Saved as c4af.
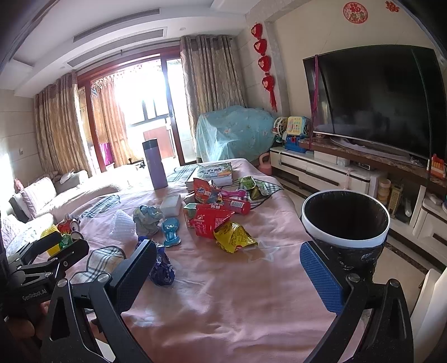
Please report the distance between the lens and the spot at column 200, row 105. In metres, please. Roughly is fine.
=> around 2.4 m
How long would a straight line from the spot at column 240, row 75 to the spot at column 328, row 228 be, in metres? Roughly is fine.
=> around 2.8 m
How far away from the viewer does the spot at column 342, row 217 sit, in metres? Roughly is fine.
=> around 0.4 m
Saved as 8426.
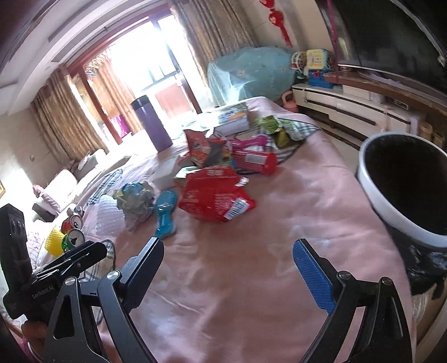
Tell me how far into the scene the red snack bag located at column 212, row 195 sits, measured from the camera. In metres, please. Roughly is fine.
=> around 0.2 m
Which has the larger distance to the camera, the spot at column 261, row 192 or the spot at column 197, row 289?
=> the spot at column 261, row 192
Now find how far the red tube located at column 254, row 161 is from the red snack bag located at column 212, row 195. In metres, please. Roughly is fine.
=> around 0.1 m
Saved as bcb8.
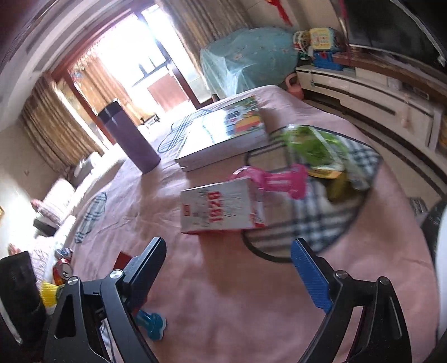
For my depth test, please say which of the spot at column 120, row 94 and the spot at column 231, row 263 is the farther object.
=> the spot at column 120, row 94
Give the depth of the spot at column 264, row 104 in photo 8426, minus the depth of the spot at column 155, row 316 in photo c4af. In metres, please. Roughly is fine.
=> 0.3 m
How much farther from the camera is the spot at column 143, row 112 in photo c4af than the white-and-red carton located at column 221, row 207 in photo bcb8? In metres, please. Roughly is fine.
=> 3.1 m
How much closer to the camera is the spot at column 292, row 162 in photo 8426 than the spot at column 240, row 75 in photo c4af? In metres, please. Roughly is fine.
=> 2.1 m
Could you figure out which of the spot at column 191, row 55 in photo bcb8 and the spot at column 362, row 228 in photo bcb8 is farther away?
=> the spot at column 191, row 55 in photo bcb8
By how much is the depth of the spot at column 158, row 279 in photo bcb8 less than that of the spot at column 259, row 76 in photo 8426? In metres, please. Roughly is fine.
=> 1.2 m
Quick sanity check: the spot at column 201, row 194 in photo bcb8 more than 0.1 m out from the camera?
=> yes
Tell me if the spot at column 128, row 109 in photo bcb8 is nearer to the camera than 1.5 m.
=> no
